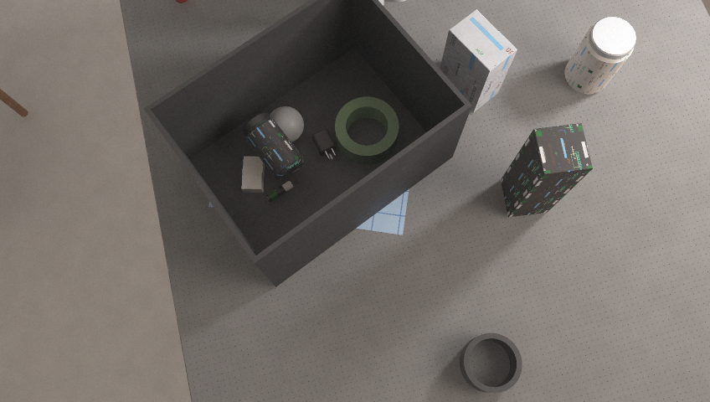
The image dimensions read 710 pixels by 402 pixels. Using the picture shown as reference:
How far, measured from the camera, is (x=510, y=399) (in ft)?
3.36

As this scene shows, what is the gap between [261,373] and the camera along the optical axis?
1044mm

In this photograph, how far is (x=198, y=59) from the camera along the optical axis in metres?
1.22

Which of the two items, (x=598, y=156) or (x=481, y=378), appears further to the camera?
(x=598, y=156)

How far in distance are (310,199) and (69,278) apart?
128.1cm

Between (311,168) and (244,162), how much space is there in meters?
0.12

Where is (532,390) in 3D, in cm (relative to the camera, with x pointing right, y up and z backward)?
(29.5, -31.5, -102.9)

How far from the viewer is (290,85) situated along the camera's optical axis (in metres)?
1.17

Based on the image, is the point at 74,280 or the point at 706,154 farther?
the point at 74,280

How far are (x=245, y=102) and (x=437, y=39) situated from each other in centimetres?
39.9

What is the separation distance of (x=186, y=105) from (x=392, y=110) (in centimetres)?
36.1

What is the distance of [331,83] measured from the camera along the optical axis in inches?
46.97

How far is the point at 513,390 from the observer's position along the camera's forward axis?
1029 millimetres

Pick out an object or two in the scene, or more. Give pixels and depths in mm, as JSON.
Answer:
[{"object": "jar", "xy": [600, 54], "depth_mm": 1056}, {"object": "battery", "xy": [280, 191], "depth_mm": 1118}, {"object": "block", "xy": [253, 175], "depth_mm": 1119}, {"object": "box", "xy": [546, 169], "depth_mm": 890}]

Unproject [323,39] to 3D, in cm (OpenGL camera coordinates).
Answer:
(-5.6, 28.9, -111.2)

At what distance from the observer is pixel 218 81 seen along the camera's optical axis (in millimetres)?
1002

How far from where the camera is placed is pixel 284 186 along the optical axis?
1.12 m

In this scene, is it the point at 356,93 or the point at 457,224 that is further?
the point at 356,93
